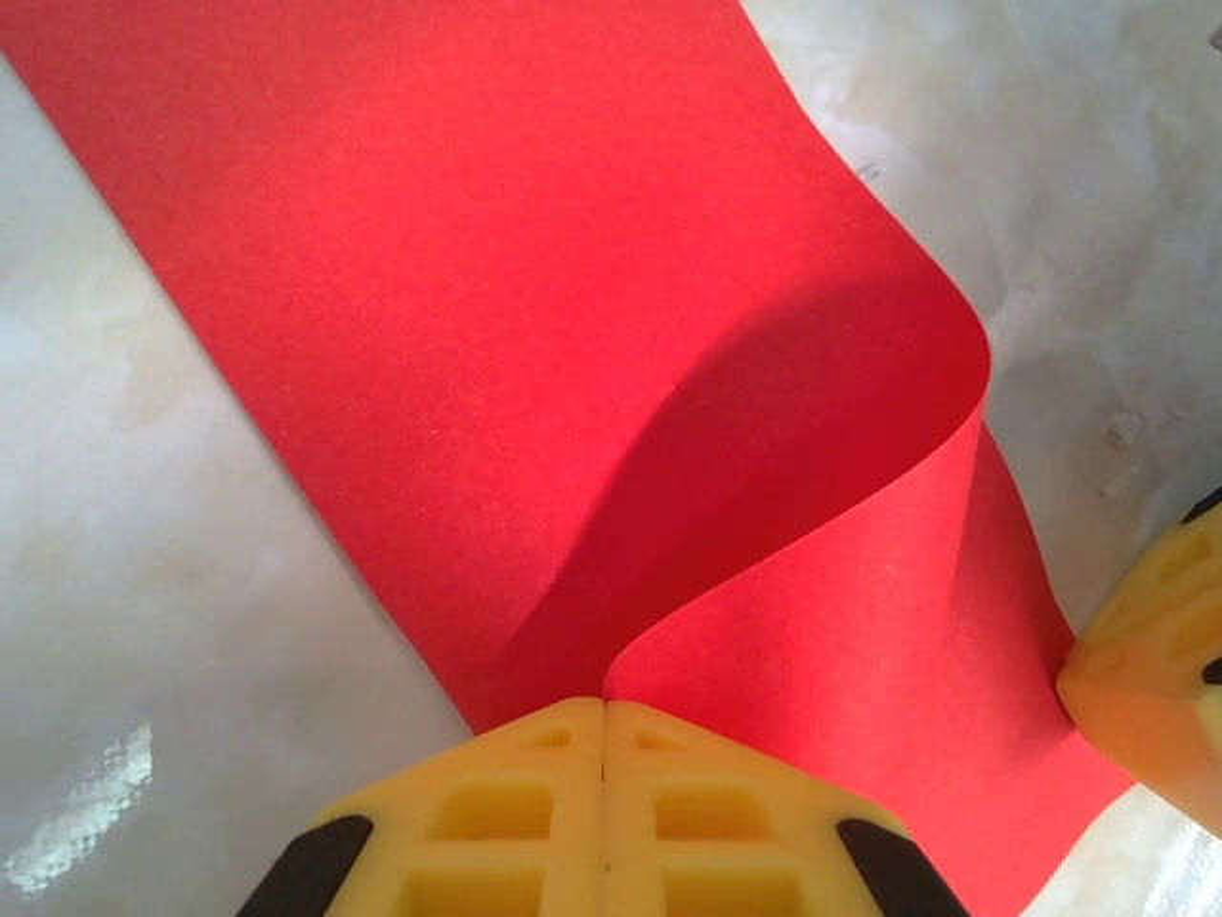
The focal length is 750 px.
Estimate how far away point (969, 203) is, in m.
0.130
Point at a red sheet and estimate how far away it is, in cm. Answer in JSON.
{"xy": [621, 392], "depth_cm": 10.9}
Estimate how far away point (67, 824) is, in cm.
8.9
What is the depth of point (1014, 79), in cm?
13.3
